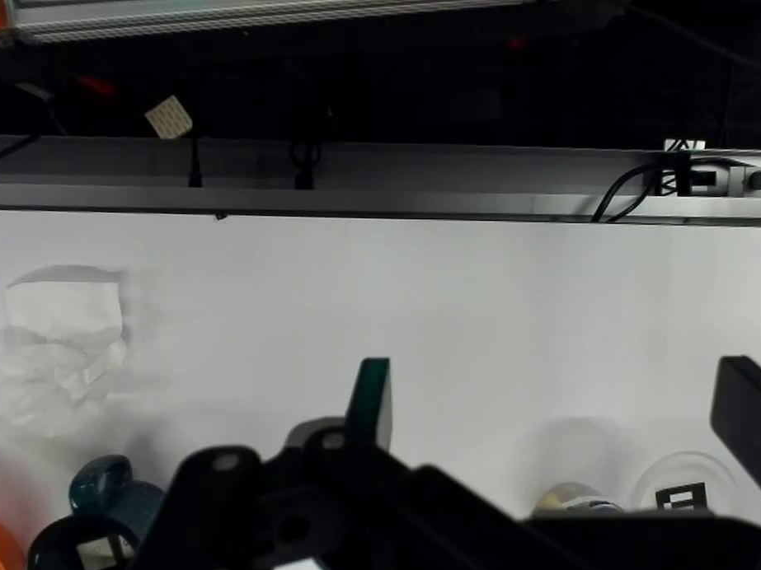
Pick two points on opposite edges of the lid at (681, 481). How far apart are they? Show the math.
Physical size ≈ 10.4 cm
Opposite edges: (639, 479), (735, 484)
Size in pixels = √((735 - 639)² + (484 - 479)²) = 96 px
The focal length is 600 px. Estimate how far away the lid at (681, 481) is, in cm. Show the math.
Distance = focal length · physical size / size in pixels = 600 · 10.4 / 96 = 65.0 cm
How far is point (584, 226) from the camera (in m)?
0.61
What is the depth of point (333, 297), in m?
0.61
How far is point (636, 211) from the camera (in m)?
0.73
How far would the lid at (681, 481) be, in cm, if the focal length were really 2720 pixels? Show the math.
Distance = focal length · physical size / size in pixels = 2720 · 10.4 / 96 = 294.7 cm
